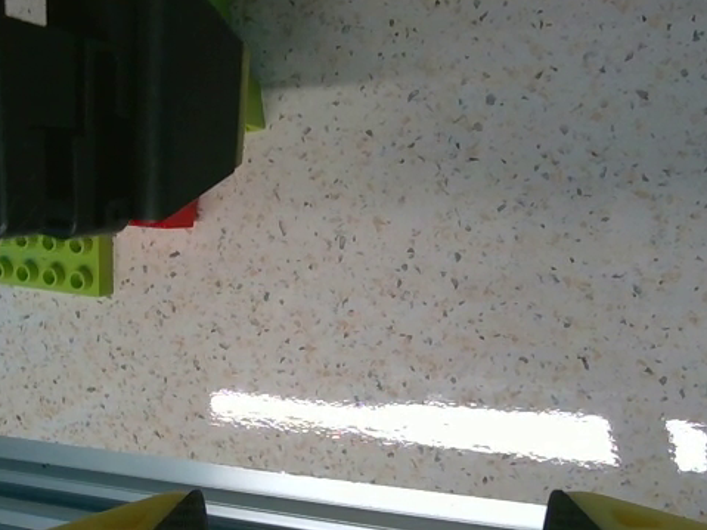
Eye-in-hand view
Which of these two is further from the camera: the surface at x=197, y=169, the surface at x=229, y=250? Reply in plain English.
Probably the surface at x=229, y=250.

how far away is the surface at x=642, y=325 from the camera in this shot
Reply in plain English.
7.9 inches, roughly.

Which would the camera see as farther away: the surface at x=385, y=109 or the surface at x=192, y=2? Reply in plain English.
The surface at x=385, y=109, it's more distant.

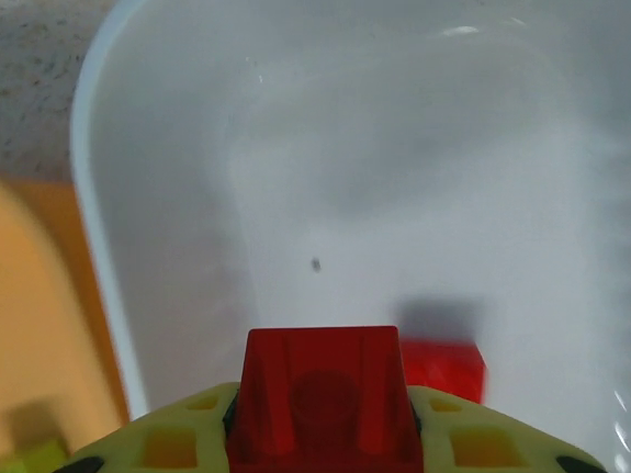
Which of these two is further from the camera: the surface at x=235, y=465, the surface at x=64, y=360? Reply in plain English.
Probably the surface at x=64, y=360.

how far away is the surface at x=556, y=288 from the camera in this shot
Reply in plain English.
6.1 inches, roughly.

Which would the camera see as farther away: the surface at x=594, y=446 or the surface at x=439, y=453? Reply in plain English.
The surface at x=594, y=446, it's more distant.

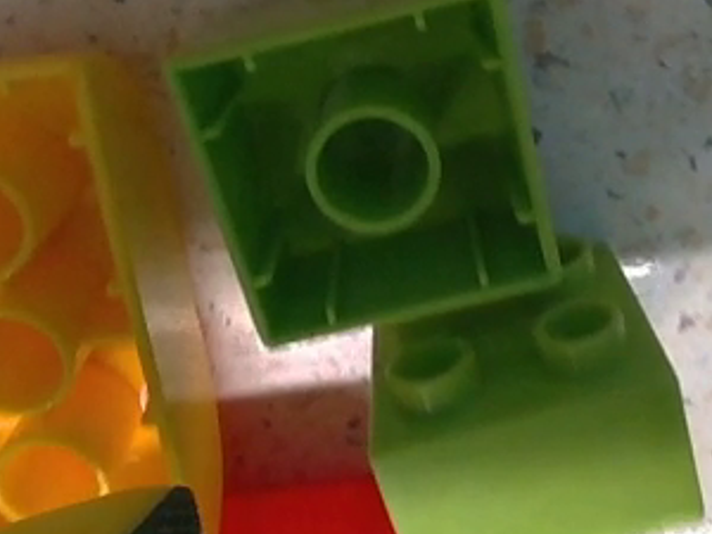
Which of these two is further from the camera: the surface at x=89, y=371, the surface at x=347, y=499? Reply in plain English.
Probably the surface at x=347, y=499.

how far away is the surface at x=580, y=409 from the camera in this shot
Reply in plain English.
3.5 inches, roughly.

